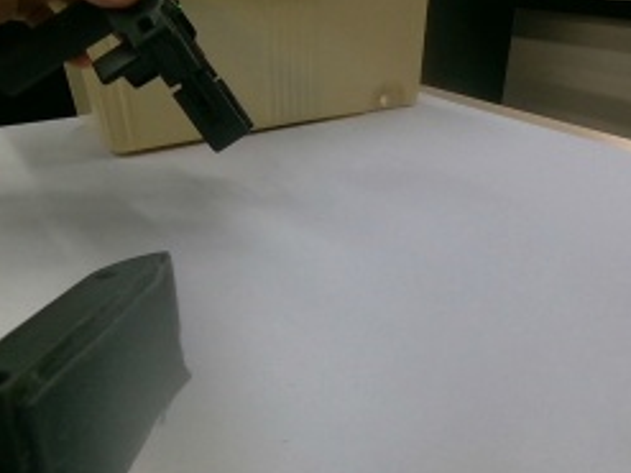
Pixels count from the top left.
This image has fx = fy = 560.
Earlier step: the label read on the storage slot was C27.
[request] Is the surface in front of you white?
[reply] Yes, it is.
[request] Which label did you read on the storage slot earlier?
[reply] It was C27.
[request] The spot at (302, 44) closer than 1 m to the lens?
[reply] Yes.
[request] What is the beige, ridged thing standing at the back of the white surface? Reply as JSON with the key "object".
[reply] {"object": "beige plastic box or casing"}
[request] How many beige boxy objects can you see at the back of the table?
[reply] Just one.
